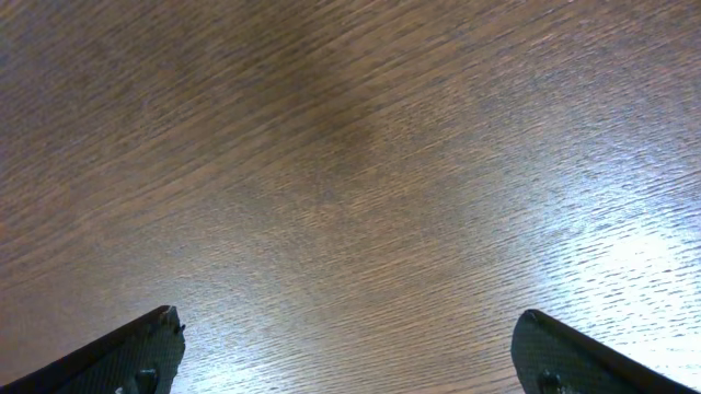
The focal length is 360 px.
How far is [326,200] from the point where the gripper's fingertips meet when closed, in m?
0.076

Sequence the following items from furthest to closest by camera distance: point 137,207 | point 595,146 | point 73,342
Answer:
point 73,342, point 137,207, point 595,146

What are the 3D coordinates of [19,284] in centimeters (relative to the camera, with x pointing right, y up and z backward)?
(-19.3, -5.2, -20.7)

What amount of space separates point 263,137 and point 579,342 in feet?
0.434

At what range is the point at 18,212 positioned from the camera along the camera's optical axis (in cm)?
19.0

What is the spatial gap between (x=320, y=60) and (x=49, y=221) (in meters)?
0.170

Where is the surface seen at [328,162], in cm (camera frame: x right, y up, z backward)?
(-0.8, 1.5, -15.6)

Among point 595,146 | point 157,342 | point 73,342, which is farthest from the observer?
point 73,342

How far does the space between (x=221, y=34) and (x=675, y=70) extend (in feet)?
0.565

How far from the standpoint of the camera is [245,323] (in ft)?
0.630

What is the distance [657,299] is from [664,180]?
56 millimetres

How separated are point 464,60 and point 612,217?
9.1cm

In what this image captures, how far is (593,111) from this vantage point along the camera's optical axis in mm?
135

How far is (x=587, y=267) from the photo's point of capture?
0.156 meters

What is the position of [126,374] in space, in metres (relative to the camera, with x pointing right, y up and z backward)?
(-0.045, -0.037, -0.072)

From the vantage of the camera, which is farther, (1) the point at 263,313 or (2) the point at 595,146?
(1) the point at 263,313

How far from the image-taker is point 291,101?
0.150 m

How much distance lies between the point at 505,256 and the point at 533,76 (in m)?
0.077

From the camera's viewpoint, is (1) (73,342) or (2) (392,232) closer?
(2) (392,232)

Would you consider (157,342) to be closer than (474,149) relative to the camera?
Yes

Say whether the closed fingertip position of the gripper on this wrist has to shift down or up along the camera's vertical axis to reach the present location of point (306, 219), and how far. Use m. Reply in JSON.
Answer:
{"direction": "up", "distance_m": 0.024}

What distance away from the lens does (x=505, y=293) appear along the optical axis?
16.5 cm

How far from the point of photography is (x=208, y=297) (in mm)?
190

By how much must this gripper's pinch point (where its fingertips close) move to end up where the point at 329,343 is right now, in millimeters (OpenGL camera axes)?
(-9, -44, -94)

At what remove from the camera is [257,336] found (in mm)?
194

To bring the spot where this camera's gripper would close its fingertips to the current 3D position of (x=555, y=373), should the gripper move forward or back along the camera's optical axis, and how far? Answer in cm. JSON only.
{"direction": "back", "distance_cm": 1.8}

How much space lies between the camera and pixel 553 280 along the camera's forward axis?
0.160m
